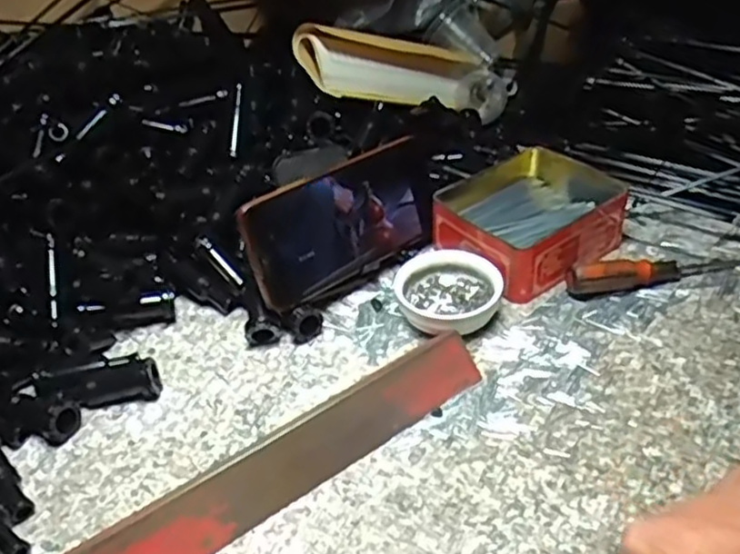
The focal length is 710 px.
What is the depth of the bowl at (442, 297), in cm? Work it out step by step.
Opposite edges: (393, 290), (504, 290)
Physical span across the view ≈ 7.6 cm
Span in the image = 504 - 393 = 111 px
Distance from the camera = focal length · physical span / span in the image = 710 · 7.6 / 111 = 48.6 cm
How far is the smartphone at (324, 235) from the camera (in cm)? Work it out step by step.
Opposite edges: (238, 230), (435, 143)
Physical span across the view ≈ 15.6 cm
Span in the image = √((435 - 238)² + (230 - 143)²) = 215 px
Distance from the camera = focal length · physical span / span in the image = 710 · 15.6 / 215 = 51.5 cm
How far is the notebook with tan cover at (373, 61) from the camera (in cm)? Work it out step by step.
Opposite edges: (292, 35), (477, 69)
Physical span across the view ≈ 18.3 cm
Span in the image = √((477 - 292)² + (69 - 35)²) = 188 px
Distance from the camera = focal length · physical span / span in the image = 710 · 18.3 / 188 = 69.1 cm
